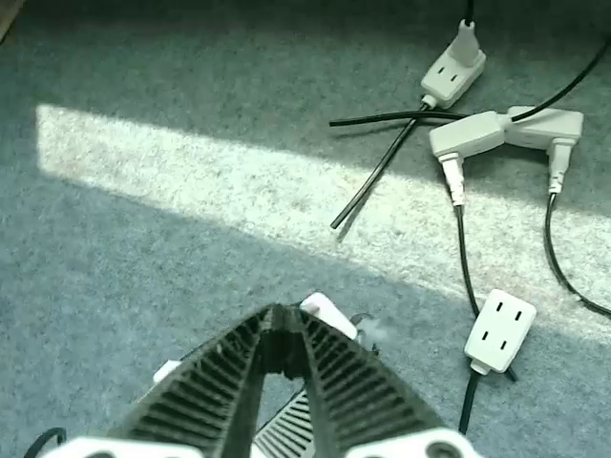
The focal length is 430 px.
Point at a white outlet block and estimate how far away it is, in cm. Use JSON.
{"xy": [498, 331], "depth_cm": 28.4}
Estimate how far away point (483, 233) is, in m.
0.309
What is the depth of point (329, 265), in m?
0.326
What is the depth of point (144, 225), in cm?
36.5
